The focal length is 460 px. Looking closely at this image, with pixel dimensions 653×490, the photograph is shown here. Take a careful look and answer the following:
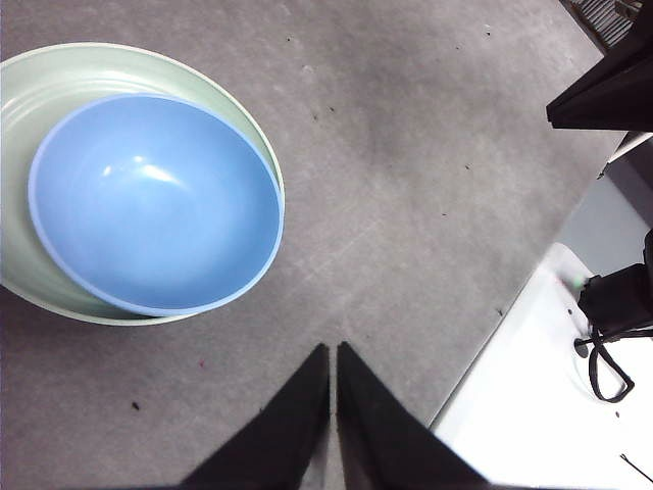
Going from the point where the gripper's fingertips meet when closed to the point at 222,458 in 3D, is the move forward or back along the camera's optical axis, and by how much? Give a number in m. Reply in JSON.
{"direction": "back", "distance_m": 0.050}

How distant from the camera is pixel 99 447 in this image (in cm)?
25.1

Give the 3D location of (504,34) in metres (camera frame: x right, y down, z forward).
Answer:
(0.245, -0.304, 0.670)

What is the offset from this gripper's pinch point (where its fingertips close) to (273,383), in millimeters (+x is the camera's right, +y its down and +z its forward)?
(-41, 63, 188)

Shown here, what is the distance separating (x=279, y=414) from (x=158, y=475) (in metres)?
0.218

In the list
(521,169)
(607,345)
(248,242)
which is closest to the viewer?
(248,242)

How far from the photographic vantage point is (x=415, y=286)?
15.88 inches

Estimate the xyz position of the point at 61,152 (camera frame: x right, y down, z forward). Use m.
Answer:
(-0.152, -0.052, 0.260)

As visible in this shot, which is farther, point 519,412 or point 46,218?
point 519,412

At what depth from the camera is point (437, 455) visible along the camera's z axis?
7.2 cm

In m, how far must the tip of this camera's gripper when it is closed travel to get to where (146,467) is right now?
0.195

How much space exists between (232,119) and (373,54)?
0.232 meters

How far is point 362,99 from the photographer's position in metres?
0.465

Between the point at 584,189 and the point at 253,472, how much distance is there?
2.108ft

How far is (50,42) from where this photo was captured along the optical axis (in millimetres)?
331

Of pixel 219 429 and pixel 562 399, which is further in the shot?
pixel 562 399

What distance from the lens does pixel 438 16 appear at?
23.66 inches

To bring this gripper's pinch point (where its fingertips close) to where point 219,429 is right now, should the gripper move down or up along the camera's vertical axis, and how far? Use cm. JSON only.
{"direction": "down", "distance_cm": 8.2}

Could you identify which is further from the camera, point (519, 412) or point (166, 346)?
point (519, 412)

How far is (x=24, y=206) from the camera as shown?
0.262 metres

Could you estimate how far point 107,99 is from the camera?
26.8 cm

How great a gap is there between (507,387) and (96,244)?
13.54 inches

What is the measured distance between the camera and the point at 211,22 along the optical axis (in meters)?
0.408

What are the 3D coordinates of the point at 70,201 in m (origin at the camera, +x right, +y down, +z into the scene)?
(-0.156, -0.026, 0.276)

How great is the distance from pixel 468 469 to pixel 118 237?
0.264 metres

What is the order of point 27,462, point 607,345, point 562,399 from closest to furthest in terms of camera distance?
point 27,462, point 562,399, point 607,345

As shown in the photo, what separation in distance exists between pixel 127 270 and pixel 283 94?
0.716 feet
